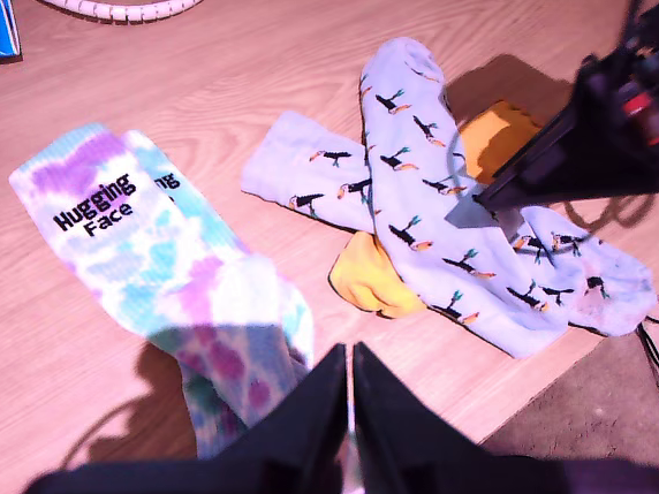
Prompt: Estimate the distance from the camera to the mustard sock at (375, 279). Reply in plain English.
Response: Along the camera's viewing axis, the mustard sock at (375, 279) is 33.1 centimetres out.

Prompt: Quick one: the desk at (187, 67) or the spot at pixel (398, 427), which is farther out from the camera? Reply in plain English.
Response: In terms of distance to the camera, between the spot at pixel (398, 427) and the desk at (187, 67) the larger belongs to the desk at (187, 67).

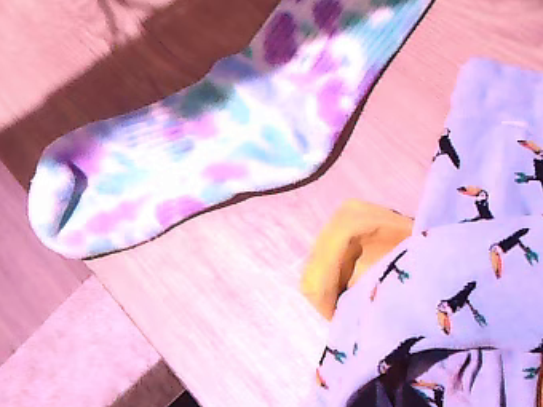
Prompt: Estimate the distance from the camera to the table at (216, 297). Reply in plain English.
Response: Along the camera's viewing axis, the table at (216, 297) is 41.0 centimetres out.

Prompt: Quick one: the spot at pixel (382, 284) or the spot at pixel (7, 318), which is farther out from the camera? Reply in plain English.
Response: In terms of distance to the camera, between the spot at pixel (7, 318) and the spot at pixel (382, 284) the larger belongs to the spot at pixel (7, 318).

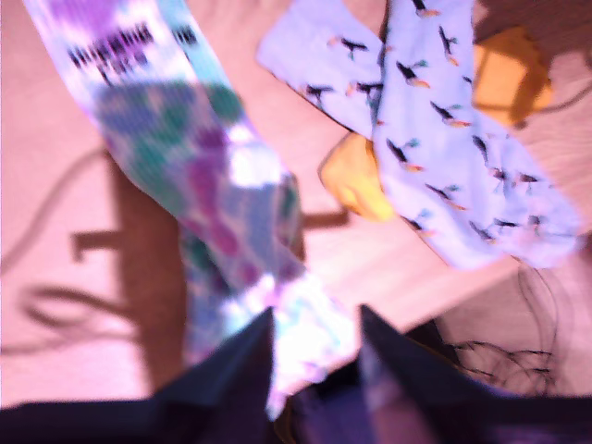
Prompt: Estimate the distance from the camera to the bird socks at (453, 139). Reply in plain English.
Response: Along the camera's viewing axis, the bird socks at (453, 139) are 28.7 centimetres out.

Prompt: Quick one: the spot at pixel (55, 29) or the spot at pixel (377, 366), which is farther out from the camera? Reply in plain English.
Response: In terms of distance to the camera, between the spot at pixel (377, 366) and the spot at pixel (55, 29) the larger belongs to the spot at pixel (55, 29).

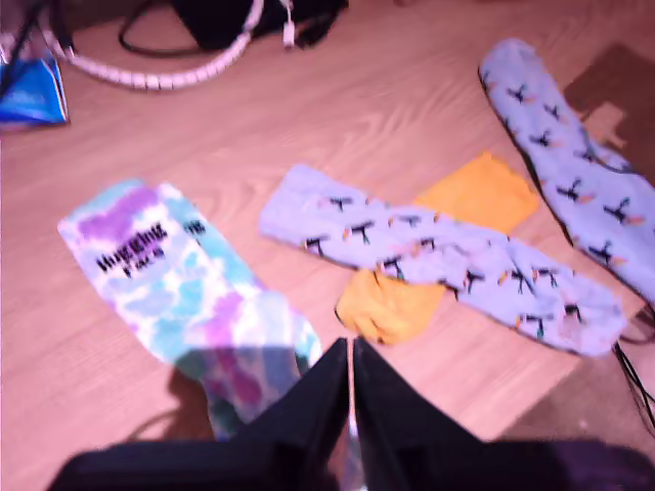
Prompt: Estimate the distance from the camera to the mustard-yellow sock at (395, 305). Reply in plain English.
Response: Along the camera's viewing axis, the mustard-yellow sock at (395, 305) is 35.0 centimetres out.

Prompt: Quick one: the spot at pixel (504, 375) or the spot at pixel (529, 117), which is farther out from the camera? Reply in plain English.
Response: In terms of distance to the camera, between the spot at pixel (529, 117) and the spot at pixel (504, 375) the larger belongs to the spot at pixel (529, 117).

